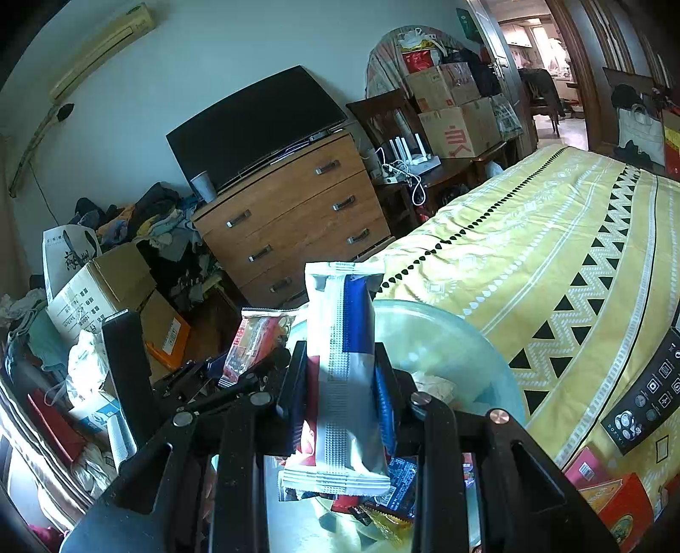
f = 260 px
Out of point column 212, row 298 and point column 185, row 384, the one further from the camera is point column 212, row 298.
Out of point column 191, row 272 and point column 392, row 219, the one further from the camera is point column 392, row 219.
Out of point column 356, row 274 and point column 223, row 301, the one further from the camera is point column 223, row 301.
